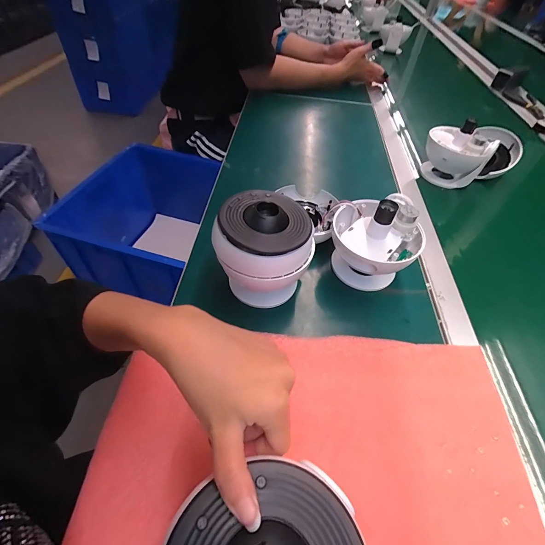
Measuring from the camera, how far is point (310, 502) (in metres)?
0.171

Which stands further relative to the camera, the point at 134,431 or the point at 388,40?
the point at 388,40

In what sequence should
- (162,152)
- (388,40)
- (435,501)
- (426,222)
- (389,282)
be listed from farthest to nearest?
(388,40), (162,152), (426,222), (389,282), (435,501)

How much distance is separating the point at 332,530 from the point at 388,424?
0.169 m

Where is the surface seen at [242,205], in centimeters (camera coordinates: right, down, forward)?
(-3.4, -7.6, 35.0)

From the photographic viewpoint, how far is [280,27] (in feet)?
3.373

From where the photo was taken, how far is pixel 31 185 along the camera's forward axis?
4.564 feet

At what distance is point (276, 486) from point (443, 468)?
0.204 meters

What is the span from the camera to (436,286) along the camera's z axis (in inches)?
17.35

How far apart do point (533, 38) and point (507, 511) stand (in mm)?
2265

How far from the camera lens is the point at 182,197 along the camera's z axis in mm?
1071

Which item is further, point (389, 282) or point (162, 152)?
point (162, 152)

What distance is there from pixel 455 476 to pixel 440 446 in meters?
0.024

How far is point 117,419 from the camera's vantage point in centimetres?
29.2

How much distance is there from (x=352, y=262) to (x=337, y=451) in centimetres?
21.6

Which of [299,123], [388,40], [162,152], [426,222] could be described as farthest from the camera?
[388,40]

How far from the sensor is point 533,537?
253 millimetres

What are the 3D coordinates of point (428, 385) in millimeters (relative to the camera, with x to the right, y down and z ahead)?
(170, 123, 334)

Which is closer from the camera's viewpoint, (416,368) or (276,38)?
(416,368)

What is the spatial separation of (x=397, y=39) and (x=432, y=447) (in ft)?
4.588

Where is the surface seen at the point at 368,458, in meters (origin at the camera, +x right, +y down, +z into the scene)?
(0.091, 0.175, 0.288)

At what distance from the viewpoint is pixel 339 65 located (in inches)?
33.82

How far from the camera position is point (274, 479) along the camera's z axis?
176 mm
